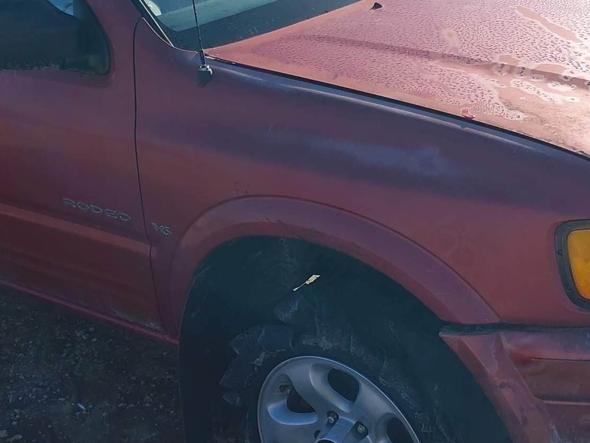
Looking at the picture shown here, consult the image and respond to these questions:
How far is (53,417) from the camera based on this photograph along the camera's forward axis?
3608 mm

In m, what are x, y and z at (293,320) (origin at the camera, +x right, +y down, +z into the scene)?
(0.00, 0.25, 2.63)

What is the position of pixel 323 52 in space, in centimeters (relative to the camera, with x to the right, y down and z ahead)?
(8, -45, 272)

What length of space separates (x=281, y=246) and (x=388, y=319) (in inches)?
14.7

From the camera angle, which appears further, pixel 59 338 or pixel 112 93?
pixel 59 338

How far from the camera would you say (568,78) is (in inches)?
98.0

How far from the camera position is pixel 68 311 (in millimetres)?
3428

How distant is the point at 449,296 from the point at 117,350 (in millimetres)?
2037

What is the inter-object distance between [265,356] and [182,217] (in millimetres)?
427

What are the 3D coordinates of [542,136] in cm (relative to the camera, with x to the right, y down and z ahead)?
(53, -18, 223)

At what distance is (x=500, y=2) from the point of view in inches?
121

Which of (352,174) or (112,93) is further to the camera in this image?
(112,93)

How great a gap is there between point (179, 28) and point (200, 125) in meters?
0.35

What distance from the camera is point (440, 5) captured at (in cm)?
307

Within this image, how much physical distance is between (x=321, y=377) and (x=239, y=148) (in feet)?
2.05

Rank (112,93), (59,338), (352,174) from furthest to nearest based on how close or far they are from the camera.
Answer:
(59,338) > (112,93) > (352,174)

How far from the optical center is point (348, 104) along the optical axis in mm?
2440

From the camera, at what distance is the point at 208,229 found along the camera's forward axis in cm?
269

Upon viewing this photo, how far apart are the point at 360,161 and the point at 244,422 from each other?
3.07ft

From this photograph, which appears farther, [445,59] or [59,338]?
[59,338]

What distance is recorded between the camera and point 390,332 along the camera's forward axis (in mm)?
2511

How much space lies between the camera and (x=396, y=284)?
8.19ft

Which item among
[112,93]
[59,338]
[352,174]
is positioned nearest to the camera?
[352,174]
